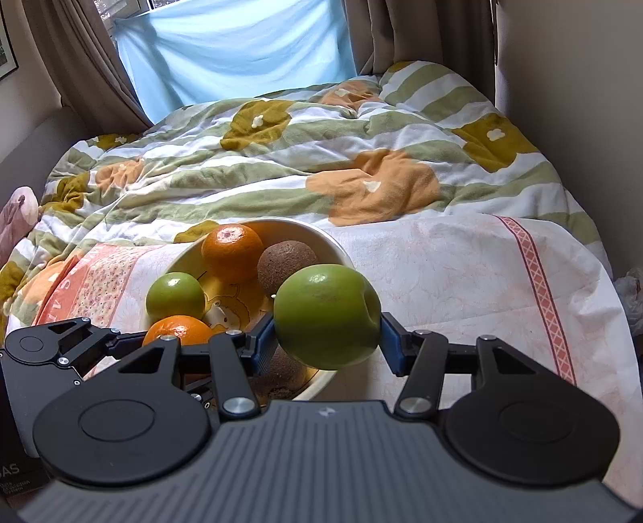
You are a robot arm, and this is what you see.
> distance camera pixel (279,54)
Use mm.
Somewhere near 1199 millimeters.
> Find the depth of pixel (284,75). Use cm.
126.6 centimeters.
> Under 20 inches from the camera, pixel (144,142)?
No.
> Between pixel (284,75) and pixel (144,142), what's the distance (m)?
About 0.728 meters apart.
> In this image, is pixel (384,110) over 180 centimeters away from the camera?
No.
